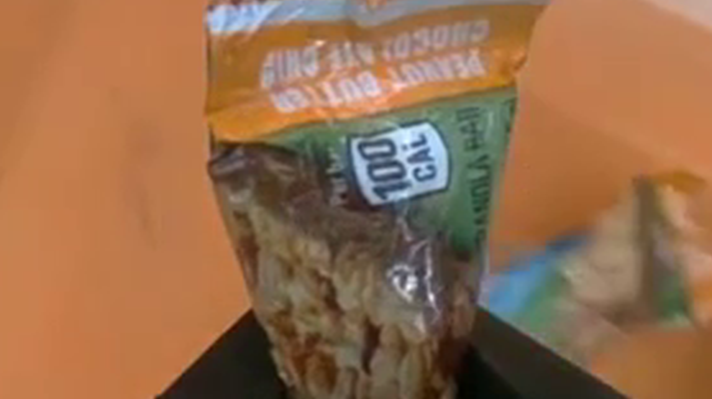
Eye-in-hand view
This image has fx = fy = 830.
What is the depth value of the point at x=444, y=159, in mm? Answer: Looks like 78 mm.
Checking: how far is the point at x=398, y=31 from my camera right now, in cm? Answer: I'd estimate 7.8 cm.
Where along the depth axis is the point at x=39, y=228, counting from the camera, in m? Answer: The depth is 0.208 m.
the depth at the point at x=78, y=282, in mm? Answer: I'd say 209 mm.
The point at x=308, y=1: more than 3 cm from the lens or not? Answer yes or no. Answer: yes
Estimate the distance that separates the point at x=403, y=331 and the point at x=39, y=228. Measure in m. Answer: 0.157 m
